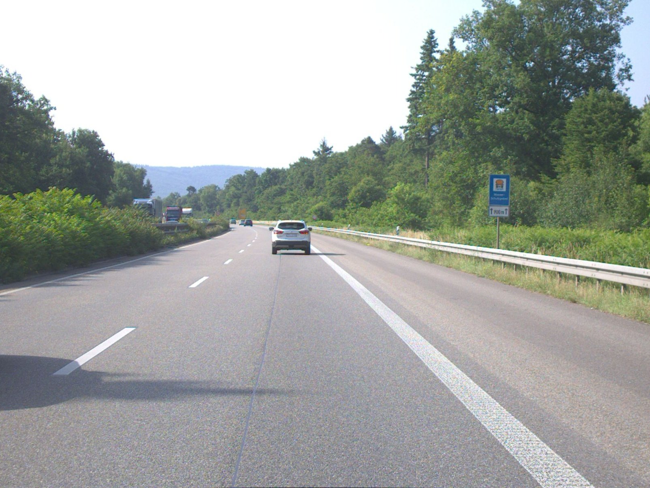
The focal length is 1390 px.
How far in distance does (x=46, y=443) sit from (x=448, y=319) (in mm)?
12494

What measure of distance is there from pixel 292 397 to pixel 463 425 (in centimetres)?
196

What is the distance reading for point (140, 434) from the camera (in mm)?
9798

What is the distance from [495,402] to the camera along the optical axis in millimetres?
11739

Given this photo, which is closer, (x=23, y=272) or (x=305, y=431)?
(x=305, y=431)

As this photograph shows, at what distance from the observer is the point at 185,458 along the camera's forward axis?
8.84m

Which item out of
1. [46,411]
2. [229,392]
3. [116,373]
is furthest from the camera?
[116,373]

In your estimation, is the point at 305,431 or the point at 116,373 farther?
the point at 116,373

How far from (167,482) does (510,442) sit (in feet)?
8.85

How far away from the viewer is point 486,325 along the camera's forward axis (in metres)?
20.2

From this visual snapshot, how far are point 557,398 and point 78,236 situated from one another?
103ft

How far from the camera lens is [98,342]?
17007 millimetres

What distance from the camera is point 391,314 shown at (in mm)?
22363

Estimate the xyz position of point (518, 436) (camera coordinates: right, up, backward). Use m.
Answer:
(1.37, -1.36, -9.90)

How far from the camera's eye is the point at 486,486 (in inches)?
314

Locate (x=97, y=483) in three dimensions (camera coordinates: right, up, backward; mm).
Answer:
(-1311, -1368, -8000)

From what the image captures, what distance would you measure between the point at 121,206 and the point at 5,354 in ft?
150

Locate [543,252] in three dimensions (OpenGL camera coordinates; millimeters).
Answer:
(5327, -204, -34016)

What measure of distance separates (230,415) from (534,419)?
7.71 feet

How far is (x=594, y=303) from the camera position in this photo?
25.6 m

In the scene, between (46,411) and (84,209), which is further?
(84,209)

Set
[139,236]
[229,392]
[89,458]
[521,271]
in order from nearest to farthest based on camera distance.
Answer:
[89,458] < [229,392] < [521,271] < [139,236]

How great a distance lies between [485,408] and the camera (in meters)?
11.4
